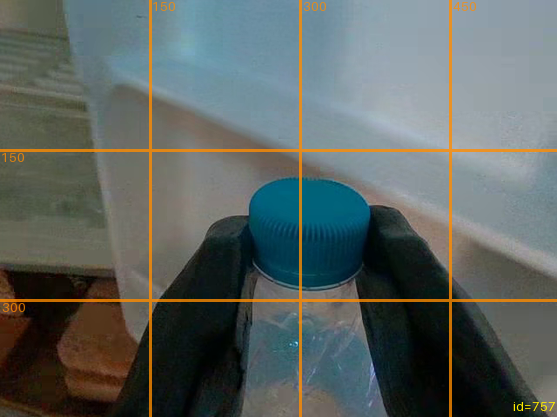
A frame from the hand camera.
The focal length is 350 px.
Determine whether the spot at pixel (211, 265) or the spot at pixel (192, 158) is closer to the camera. The spot at pixel (211, 265).
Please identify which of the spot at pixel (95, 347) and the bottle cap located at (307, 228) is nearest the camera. The bottle cap located at (307, 228).
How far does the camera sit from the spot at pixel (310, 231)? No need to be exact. Roughly 75 mm.
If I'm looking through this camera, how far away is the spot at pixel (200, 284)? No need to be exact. Roughly 66 mm.
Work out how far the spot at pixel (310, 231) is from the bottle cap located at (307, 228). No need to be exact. Roughly 1 mm.
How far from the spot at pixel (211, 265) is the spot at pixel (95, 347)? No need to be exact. Roughly 587 mm.
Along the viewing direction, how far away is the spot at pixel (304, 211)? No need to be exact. Roughly 81 mm.
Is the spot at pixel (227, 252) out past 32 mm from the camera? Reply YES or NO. YES.
